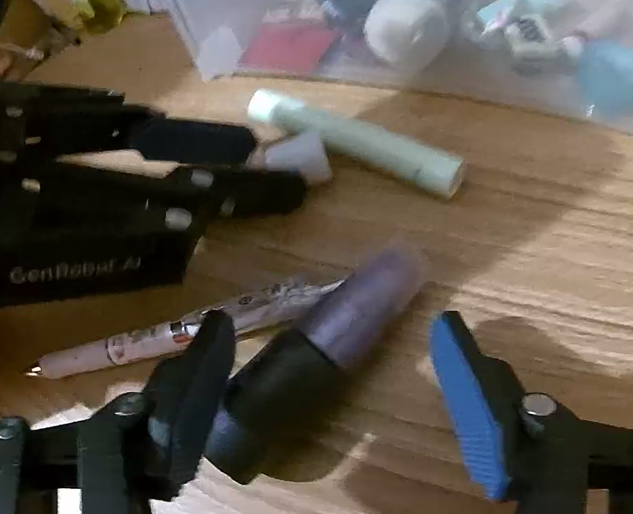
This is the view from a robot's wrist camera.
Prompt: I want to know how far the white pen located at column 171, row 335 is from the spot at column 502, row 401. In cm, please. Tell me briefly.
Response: Roughly 11.5 cm.

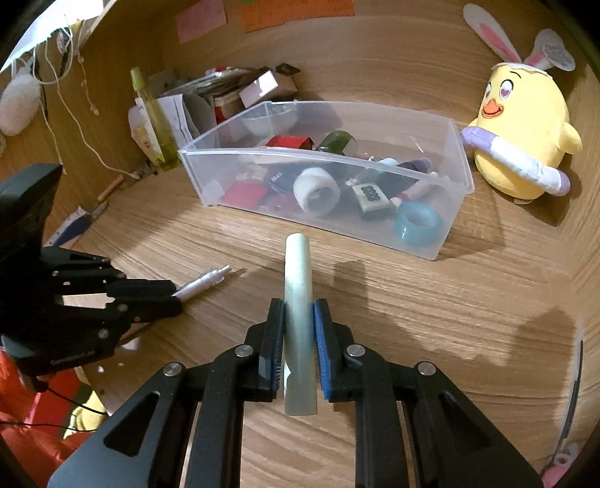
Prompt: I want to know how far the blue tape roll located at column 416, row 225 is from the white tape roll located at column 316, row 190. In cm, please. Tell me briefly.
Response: Roughly 7.8 cm.

